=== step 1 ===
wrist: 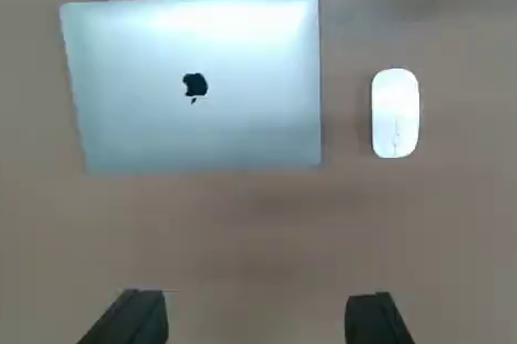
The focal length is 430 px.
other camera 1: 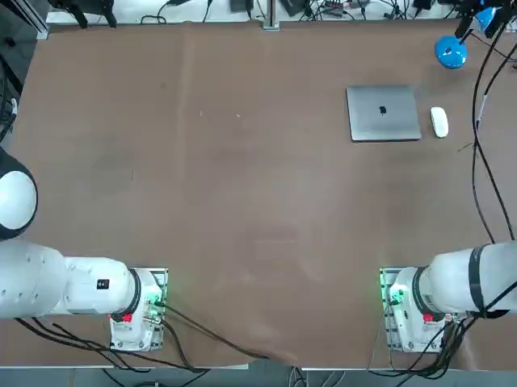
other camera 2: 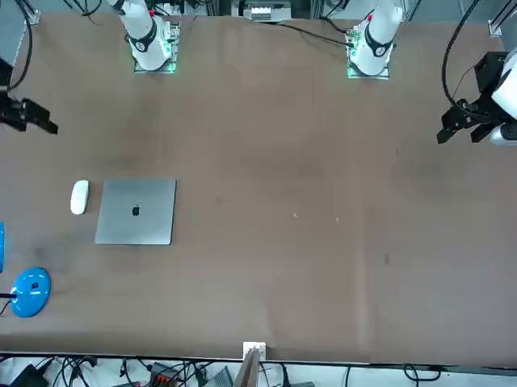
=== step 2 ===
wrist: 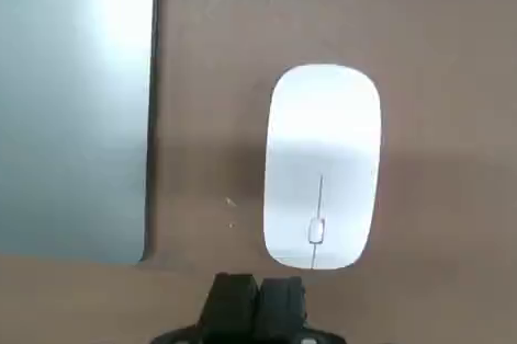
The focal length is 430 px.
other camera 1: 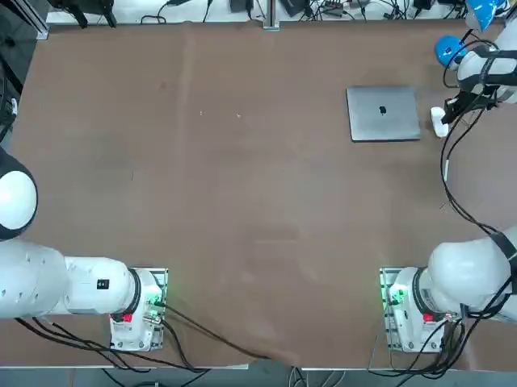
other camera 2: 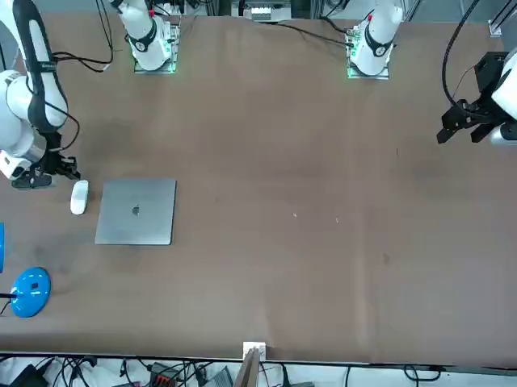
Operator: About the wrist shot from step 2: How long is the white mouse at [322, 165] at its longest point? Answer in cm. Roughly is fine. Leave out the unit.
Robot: 11
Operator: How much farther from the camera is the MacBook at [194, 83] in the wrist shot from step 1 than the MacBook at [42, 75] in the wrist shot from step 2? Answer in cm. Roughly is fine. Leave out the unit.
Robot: 30
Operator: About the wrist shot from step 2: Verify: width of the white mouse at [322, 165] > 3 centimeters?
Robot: yes
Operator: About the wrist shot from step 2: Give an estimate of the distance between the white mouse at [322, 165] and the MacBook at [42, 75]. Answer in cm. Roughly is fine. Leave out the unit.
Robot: 15
